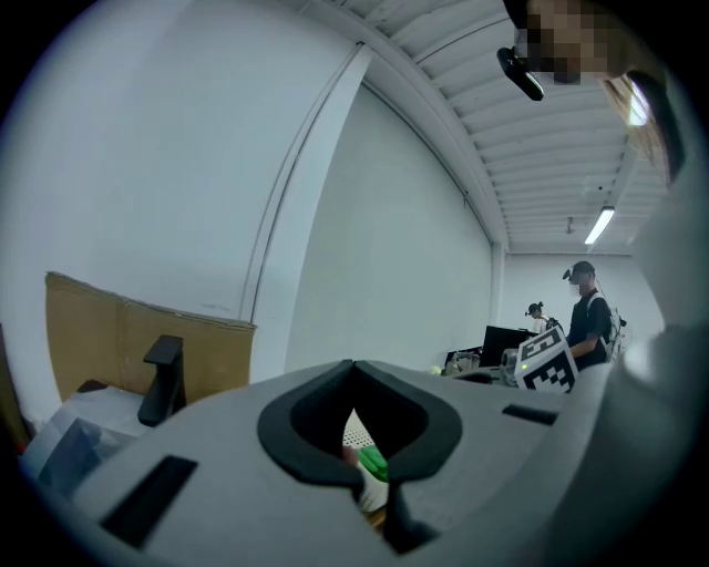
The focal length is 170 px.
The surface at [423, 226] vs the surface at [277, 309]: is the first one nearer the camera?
nope
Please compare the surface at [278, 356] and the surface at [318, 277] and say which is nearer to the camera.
the surface at [278, 356]
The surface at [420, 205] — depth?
1127 millimetres
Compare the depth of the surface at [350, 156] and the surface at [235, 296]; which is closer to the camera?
the surface at [235, 296]
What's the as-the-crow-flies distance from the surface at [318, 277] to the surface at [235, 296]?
353 millimetres
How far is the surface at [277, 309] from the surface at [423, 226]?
1149 millimetres
